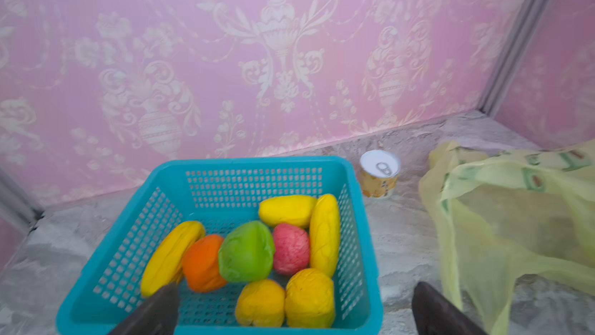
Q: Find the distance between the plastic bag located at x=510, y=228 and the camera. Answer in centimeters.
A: The camera is 41.6 centimeters from the plastic bag located at x=510, y=228.
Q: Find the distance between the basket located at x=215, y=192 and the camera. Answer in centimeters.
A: The camera is 45.9 centimeters from the basket located at x=215, y=192.
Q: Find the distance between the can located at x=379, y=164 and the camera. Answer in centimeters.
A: The camera is 47.0 centimeters from the can located at x=379, y=164.
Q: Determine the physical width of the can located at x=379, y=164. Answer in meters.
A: The can located at x=379, y=164: about 0.067 meters.
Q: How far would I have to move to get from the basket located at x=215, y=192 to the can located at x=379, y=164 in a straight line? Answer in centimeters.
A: Straight line: 32.1 centimeters.
